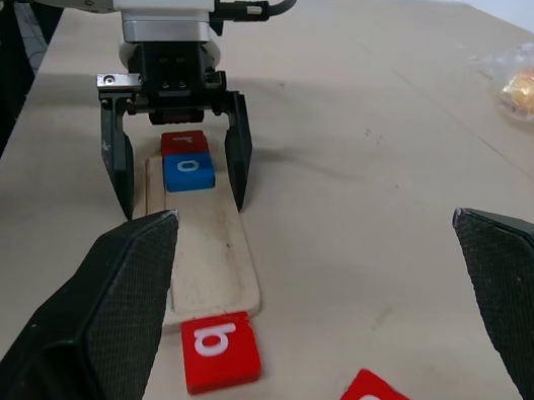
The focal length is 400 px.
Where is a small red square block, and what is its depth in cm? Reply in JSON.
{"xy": [219, 343], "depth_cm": 16.7}
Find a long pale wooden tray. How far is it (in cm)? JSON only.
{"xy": [215, 276], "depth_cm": 19.7}
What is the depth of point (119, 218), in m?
0.230
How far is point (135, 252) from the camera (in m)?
0.073
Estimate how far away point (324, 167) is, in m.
0.287
